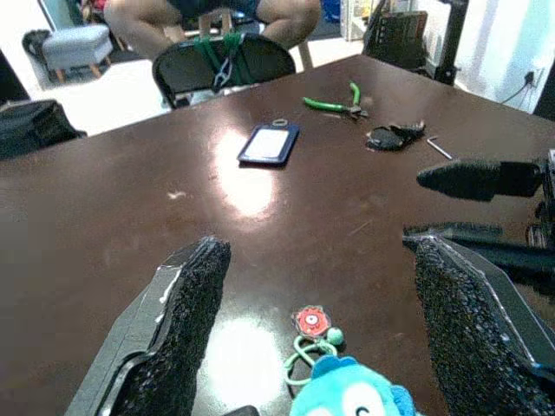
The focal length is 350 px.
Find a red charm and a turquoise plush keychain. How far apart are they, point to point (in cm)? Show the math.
Red charm: at (313, 322), depth ≈ 27.7 cm
Turquoise plush keychain: at (342, 387), depth ≈ 21.1 cm
Offset in the image plane ≈ 2.1 cm
Depth offset = 27.7 - 21.1 = 6.6 cm
Distance = sqrt(offset in the image plane^2 + depth offset^2) = sqrt(2.1^2 + 6.6^2) = 6.9 cm
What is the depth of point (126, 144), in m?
0.569
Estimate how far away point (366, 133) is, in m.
0.507
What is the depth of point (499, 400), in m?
0.066
